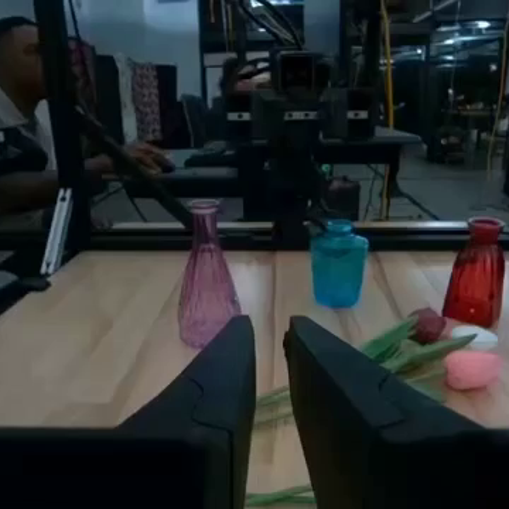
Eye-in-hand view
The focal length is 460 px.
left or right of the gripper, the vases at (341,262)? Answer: Right.
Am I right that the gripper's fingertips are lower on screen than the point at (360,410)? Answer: No.
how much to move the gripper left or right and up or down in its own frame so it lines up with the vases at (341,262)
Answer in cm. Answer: Right 11.3cm / down 13.2cm.
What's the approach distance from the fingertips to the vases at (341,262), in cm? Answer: Around 38.5cm.
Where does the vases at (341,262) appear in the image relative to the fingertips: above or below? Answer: Above.
